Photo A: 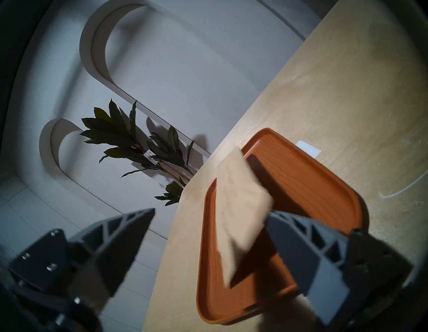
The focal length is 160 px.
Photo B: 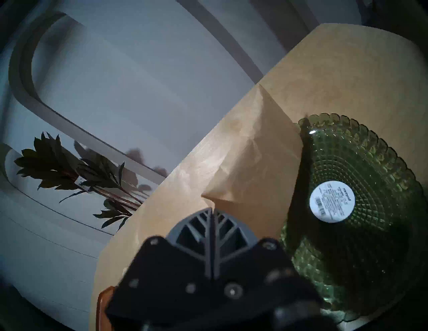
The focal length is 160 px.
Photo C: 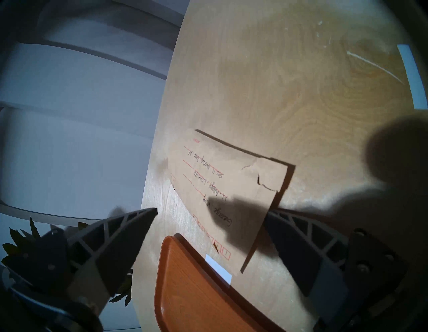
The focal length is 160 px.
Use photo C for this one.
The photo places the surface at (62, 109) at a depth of 3ft.
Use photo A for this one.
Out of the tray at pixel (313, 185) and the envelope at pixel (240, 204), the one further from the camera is the envelope.
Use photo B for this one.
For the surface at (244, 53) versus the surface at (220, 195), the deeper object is the surface at (244, 53).
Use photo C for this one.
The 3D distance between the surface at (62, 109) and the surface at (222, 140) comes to 4ft.
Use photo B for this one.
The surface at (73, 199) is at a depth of 5ft.
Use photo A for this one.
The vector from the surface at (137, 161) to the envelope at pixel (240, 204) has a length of 4ft.
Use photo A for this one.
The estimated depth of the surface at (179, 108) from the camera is 5ft.
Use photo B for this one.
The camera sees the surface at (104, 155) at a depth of 4ft.
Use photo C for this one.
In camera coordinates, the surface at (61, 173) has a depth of 4ft.
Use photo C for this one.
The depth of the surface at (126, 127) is 4ft.
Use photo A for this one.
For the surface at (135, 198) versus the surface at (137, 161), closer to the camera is the surface at (137, 161).
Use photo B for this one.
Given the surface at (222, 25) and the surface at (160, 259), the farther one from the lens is the surface at (222, 25).
